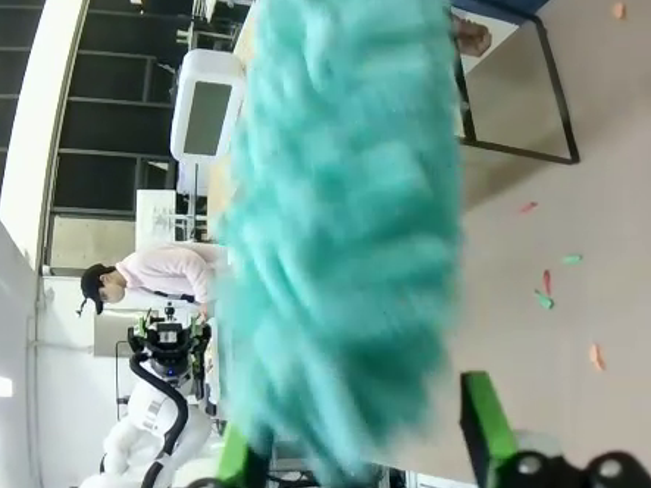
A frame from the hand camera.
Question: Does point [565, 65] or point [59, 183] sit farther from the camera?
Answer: point [59, 183]

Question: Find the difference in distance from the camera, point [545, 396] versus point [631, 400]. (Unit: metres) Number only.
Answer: 0.118

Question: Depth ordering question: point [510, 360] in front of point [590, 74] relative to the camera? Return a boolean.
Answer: False

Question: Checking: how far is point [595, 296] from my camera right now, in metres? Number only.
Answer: 0.509

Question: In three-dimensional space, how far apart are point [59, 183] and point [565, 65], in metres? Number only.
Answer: 5.443

